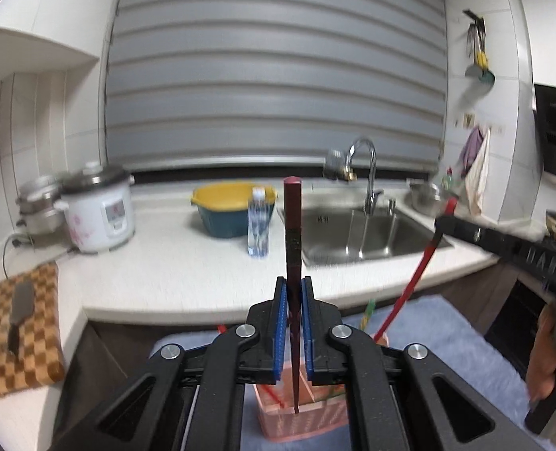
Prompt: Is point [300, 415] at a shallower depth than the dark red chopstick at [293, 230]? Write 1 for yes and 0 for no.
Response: 0

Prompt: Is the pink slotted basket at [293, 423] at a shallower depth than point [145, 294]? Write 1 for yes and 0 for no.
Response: 1

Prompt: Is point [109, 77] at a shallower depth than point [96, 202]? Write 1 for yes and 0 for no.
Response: 0

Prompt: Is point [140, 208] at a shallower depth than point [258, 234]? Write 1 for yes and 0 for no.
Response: 0

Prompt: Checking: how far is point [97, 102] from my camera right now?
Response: around 27.3 in

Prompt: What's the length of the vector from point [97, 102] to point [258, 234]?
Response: around 33.7 in

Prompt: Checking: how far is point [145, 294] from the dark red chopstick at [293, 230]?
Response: around 20.2 in

